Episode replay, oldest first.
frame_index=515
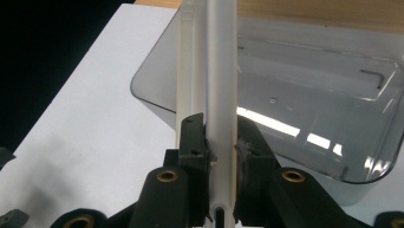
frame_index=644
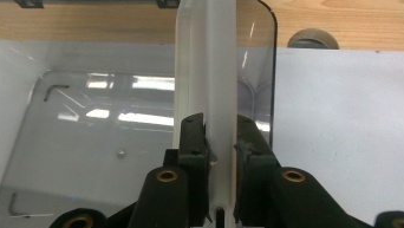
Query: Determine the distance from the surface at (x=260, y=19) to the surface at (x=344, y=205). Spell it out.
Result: Fifteen centimetres.
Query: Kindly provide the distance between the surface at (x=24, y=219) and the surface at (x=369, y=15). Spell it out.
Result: Thirty-nine centimetres.
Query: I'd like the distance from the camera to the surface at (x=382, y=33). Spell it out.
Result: Twenty-seven centimetres.
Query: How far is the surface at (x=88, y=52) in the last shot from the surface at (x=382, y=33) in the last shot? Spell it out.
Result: Thirty centimetres.
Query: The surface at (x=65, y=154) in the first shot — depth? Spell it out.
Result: Forty centimetres.
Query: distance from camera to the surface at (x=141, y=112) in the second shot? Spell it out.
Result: Twenty-four centimetres.
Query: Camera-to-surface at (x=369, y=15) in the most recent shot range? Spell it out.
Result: Twenty-seven centimetres.
